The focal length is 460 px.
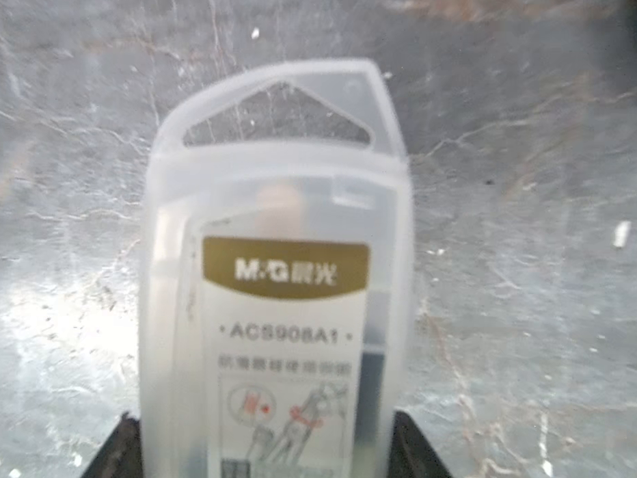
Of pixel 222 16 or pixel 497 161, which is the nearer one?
pixel 222 16

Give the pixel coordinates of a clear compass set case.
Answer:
[275,300]

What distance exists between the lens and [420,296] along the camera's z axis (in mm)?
179

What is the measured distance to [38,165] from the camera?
6.02 inches

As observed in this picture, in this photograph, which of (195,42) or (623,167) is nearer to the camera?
(195,42)

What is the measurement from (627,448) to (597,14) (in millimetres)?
151

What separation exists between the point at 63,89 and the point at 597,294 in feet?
0.664

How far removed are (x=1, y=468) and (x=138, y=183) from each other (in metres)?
0.129

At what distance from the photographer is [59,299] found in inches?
6.60

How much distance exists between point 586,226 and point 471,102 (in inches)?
2.31

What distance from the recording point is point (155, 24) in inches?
5.64

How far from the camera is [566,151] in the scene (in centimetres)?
16.7

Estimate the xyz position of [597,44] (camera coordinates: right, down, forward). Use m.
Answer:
(0.091, -0.061, 0.157)

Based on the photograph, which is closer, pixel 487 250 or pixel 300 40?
pixel 300 40

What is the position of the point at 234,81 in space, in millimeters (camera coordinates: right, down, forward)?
(-29, -51, 151)

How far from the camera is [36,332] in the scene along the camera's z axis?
171mm

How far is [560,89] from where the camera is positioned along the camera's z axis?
161mm

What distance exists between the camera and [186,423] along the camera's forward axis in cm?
7.4
